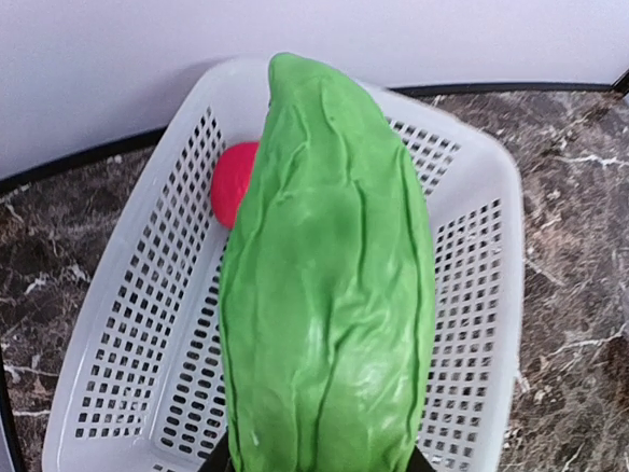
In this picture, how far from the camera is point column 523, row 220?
38.4 cm

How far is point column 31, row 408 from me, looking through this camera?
23.4 cm

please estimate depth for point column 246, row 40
31.1 cm

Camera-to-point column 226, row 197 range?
26.4 cm

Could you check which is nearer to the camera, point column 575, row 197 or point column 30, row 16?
Point column 30, row 16

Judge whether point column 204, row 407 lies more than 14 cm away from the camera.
Yes

